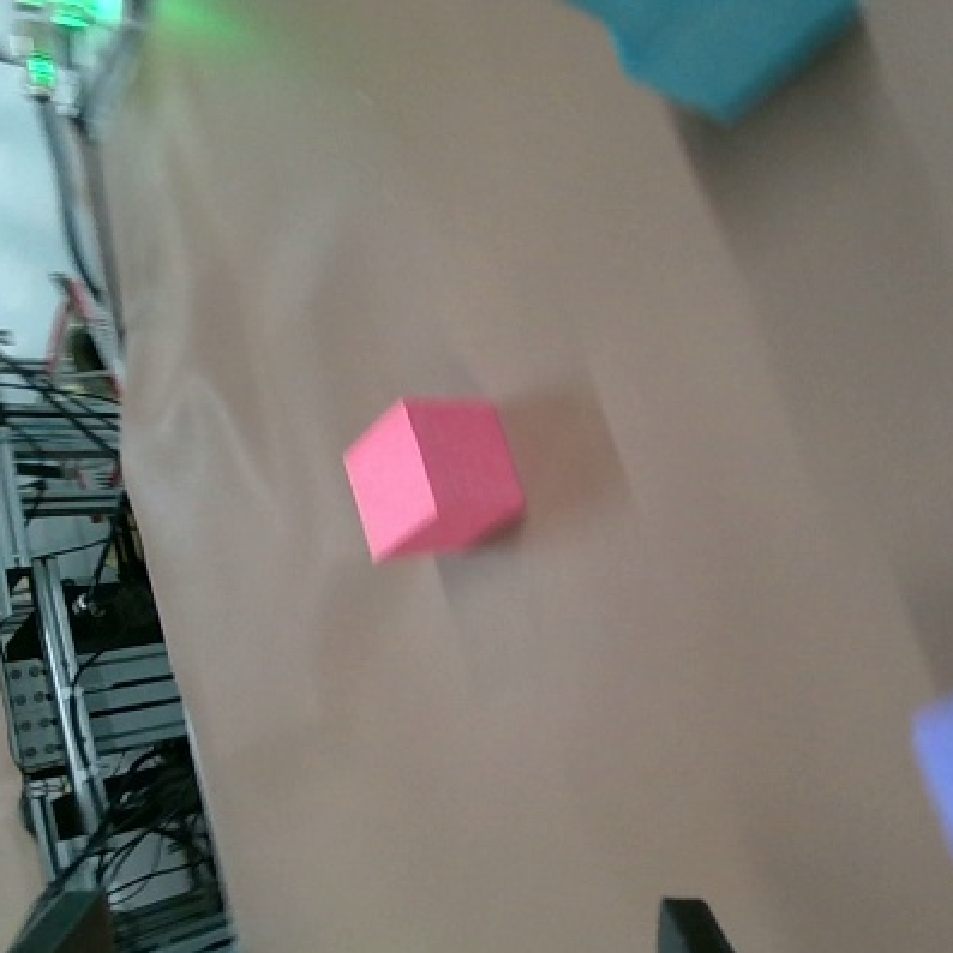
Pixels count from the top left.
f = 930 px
distance from fingertips to the pink cube at <435, 476> ... 11.5in
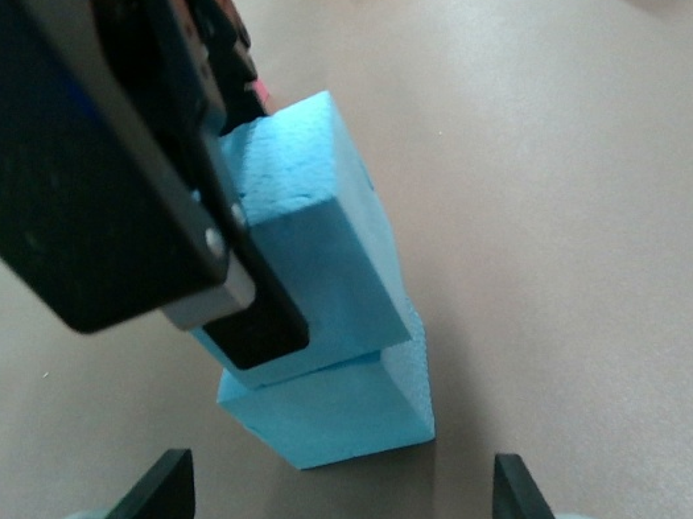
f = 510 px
distance from fingertips to the blue blocks at <320, 316> ... 2.0in
